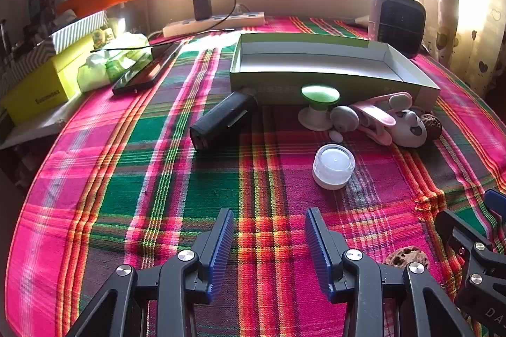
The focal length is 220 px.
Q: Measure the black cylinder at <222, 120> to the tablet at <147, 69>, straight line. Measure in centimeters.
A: 22.3 cm.
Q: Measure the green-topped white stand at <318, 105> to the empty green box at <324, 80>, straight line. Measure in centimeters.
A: 3.4 cm.
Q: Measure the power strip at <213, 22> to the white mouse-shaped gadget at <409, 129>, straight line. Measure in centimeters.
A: 46.6 cm.
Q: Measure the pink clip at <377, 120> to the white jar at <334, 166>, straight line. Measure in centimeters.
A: 6.4 cm.
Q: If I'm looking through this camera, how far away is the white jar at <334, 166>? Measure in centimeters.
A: 13.2 cm.
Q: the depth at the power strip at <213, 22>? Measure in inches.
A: 16.4 in.
